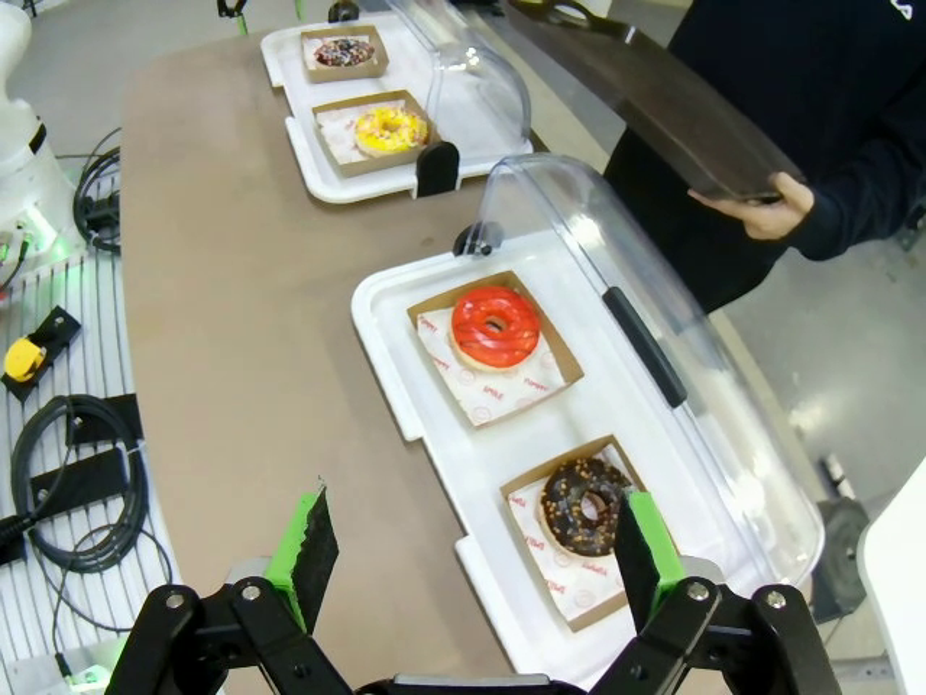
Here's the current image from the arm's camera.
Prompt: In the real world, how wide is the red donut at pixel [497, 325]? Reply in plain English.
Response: Maybe 8.7 cm.

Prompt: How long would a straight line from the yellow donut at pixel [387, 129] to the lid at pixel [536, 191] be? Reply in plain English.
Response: Close to 32.4 cm.

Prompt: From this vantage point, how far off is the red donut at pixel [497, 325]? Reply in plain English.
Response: Around 52.2 cm.

